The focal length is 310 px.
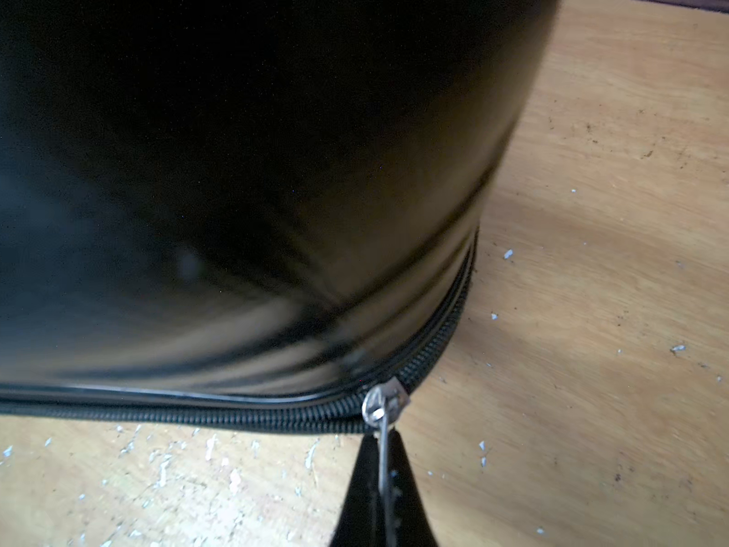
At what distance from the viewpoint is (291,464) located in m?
0.180

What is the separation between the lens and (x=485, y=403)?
18.4 centimetres

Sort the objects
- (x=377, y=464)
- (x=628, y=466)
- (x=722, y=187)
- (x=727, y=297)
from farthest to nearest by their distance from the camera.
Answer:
(x=722, y=187) → (x=727, y=297) → (x=628, y=466) → (x=377, y=464)

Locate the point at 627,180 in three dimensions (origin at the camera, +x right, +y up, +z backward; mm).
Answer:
(202, 66, -234)

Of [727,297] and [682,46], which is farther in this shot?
[682,46]

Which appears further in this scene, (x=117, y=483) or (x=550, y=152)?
(x=550, y=152)

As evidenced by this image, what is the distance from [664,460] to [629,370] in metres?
0.045

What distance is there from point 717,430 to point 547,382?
0.296ft

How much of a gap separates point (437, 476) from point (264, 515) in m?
0.099

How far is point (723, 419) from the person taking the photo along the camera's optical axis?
0.172 m

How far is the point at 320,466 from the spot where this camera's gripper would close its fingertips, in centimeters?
10.2

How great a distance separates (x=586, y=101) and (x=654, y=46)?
0.100 metres

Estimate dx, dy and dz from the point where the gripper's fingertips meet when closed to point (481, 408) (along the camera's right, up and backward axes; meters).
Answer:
(0.069, -0.025, -0.088)

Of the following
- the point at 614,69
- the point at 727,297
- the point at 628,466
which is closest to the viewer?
the point at 628,466

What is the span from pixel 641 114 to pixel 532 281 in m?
0.183

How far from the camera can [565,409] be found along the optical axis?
18.0cm

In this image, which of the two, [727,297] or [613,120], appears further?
[613,120]

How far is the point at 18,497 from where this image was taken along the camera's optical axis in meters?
0.186

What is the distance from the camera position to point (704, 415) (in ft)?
0.569

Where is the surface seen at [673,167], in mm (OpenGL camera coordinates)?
(239, 76, -235)

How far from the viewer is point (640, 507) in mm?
161

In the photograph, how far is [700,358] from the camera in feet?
0.605

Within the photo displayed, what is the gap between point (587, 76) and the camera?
278 mm

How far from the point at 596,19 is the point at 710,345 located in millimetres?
306

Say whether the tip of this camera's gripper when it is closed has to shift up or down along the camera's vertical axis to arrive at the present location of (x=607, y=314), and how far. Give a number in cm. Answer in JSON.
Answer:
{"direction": "up", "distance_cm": 2.5}

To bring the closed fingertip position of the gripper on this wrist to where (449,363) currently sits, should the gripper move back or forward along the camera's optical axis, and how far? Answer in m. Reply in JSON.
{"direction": "forward", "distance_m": 0.099}

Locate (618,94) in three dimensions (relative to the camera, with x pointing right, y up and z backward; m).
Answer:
(0.223, 0.147, -0.267)
